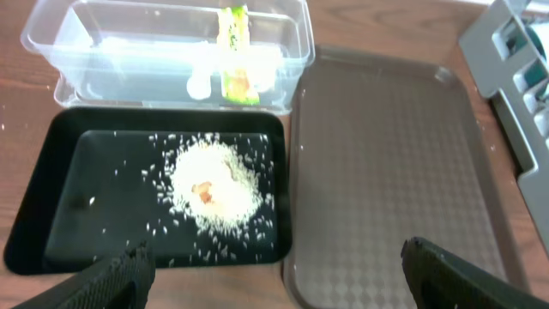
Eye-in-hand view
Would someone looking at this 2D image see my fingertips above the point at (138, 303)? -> yes
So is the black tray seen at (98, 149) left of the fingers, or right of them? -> left
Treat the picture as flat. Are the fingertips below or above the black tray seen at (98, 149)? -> below
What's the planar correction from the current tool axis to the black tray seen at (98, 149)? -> 22.4 centimetres to the left and 7.5 centimetres down
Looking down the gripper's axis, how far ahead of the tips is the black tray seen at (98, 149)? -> ~24.3 centimetres
